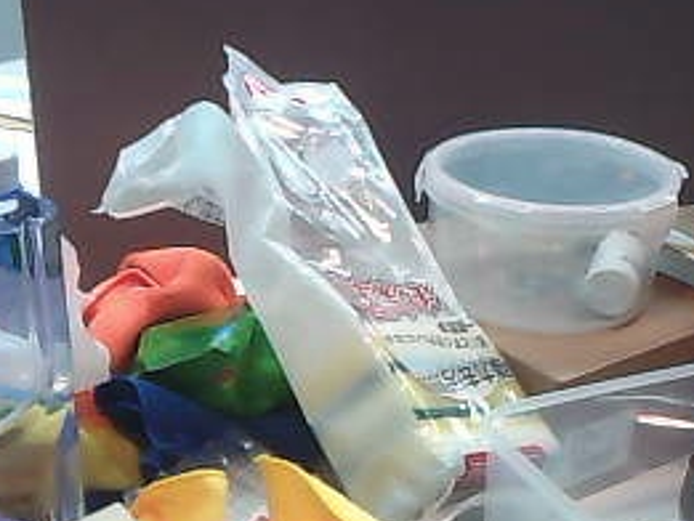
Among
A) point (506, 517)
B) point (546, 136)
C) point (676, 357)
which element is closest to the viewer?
point (506, 517)

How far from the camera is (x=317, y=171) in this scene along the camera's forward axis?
0.734 metres

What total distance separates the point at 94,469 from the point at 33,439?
0.081 metres

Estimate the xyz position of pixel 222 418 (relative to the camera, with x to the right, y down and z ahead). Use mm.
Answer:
(-72, 90, 680)

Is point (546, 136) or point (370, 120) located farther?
point (370, 120)

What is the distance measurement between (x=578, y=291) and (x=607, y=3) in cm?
32.6

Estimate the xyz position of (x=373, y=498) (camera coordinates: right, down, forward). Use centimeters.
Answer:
(1.4, 12.5, 62.4)

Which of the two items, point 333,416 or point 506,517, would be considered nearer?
point 506,517

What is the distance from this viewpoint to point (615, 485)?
67.1 centimetres

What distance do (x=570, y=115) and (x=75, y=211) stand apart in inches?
15.76

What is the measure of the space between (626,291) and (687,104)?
1.124ft

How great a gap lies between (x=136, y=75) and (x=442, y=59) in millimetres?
232

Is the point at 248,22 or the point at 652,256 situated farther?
the point at 248,22

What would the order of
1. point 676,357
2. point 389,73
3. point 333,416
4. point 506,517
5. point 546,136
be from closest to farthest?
point 506,517
point 333,416
point 676,357
point 546,136
point 389,73

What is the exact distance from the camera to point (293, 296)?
65.7 cm

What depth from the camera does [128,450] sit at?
685mm

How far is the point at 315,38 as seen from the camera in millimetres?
889

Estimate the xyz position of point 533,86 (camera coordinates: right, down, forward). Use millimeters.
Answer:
(146, -135, 966)

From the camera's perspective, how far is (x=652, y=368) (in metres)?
0.721

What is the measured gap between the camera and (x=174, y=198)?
0.682 metres

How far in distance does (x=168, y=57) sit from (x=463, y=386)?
0.350m

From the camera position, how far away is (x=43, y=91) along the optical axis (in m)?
0.838

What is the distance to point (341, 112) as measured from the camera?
0.776m
